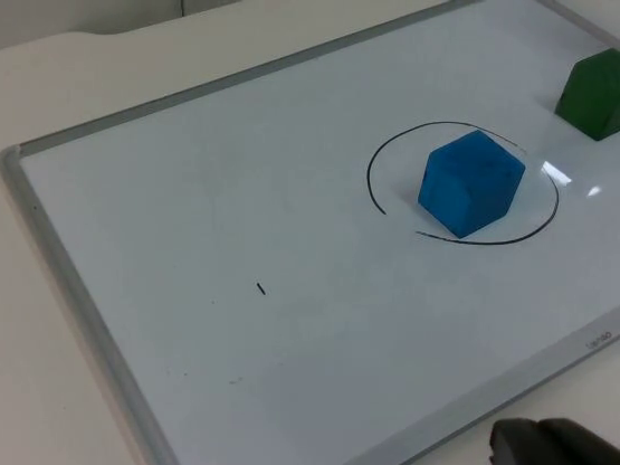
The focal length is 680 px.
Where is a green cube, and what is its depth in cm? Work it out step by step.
Location: (592, 94)
Edge pixels: (587, 57), (587, 134)
Span in the image = 134 − 57 = 77 px
True span ≈ 6.3 cm
Depth = focal length × true span / span in the image = 680 × 6.3 / 77 = 55.6 cm
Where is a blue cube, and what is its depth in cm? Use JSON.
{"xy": [470, 183], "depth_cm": 47.6}
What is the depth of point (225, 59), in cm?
67.0
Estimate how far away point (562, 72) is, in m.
0.652
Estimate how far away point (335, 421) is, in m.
0.415
